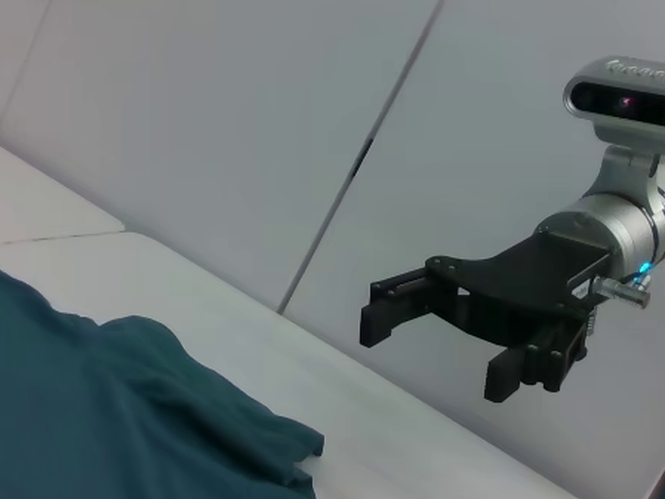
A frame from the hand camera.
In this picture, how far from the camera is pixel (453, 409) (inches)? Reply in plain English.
In camera coordinates, pixel (453, 409) has a depth of 34.1 inches.

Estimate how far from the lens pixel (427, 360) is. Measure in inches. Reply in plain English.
The estimated depth of pixel (427, 360) from the camera is 34.2 inches.

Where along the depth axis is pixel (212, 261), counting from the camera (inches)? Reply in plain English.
From the viewpoint of this photo, pixel (212, 261) is 36.4 inches away.

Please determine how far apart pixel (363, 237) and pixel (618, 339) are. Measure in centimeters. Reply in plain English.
Going straight from pixel (363, 237) to pixel (618, 339) covers 24.9 centimeters.

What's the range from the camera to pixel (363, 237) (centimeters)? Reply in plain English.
The estimated depth of pixel (363, 237) from the camera is 87.7 centimeters.

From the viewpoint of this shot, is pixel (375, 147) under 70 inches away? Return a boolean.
True

